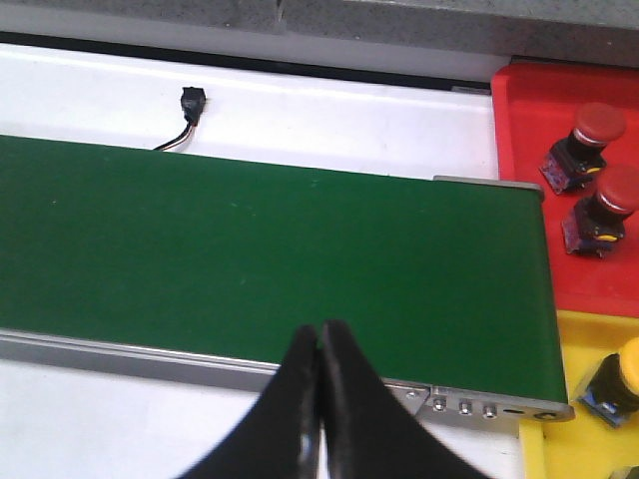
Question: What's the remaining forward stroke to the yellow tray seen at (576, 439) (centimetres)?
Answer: 16.2 centimetres

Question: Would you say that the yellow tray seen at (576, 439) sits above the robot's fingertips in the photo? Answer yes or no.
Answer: no

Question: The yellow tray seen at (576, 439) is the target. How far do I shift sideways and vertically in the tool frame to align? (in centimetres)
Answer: right 16.8 centimetres, down 17.5 centimetres

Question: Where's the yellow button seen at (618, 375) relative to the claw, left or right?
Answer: right

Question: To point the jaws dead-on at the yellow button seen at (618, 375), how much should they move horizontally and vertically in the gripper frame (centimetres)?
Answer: right 17.8 centimetres, down 11.7 centimetres

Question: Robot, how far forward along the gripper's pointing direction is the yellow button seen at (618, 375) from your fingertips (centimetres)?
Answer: 15.2 centimetres

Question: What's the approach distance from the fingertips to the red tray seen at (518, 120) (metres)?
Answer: 0.389 metres

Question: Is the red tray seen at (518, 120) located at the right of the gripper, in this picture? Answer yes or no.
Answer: yes

